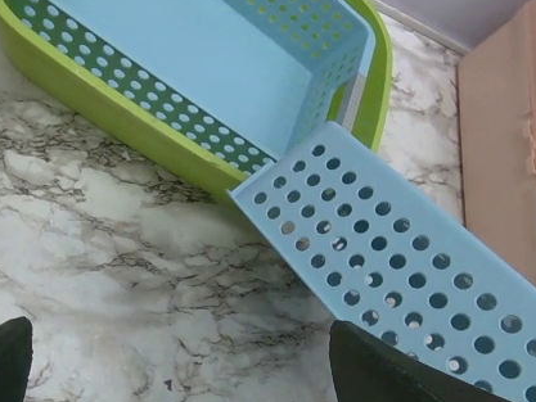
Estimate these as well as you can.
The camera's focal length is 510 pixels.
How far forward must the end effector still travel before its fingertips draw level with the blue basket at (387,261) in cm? 9.7 cm
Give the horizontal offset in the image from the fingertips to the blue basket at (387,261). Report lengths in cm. right: 10.8 cm
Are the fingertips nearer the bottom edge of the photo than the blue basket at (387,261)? yes
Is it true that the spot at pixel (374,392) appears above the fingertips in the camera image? no
